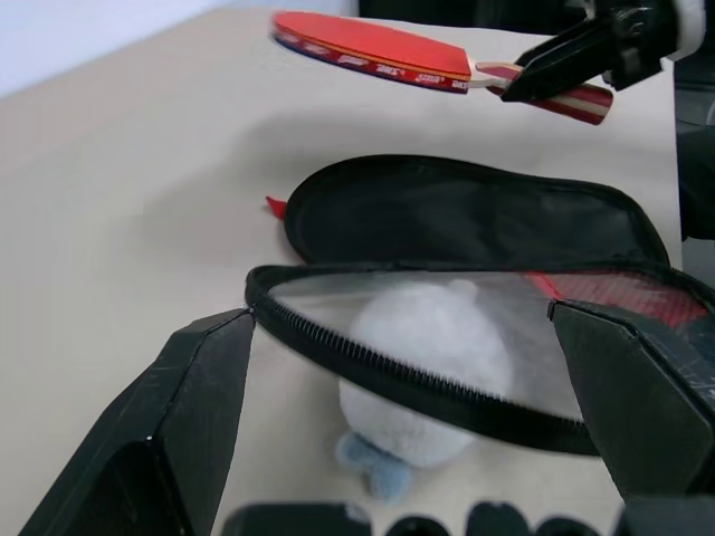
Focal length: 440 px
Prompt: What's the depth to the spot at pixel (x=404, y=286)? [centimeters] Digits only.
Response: 17.6

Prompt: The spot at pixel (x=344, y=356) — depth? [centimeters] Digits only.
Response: 11.2

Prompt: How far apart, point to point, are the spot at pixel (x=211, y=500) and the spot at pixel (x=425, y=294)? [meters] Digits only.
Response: 0.119

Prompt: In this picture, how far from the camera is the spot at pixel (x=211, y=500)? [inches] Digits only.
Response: 2.9

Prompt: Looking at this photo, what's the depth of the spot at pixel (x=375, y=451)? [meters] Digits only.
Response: 0.169

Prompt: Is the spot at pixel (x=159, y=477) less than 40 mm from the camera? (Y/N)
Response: N

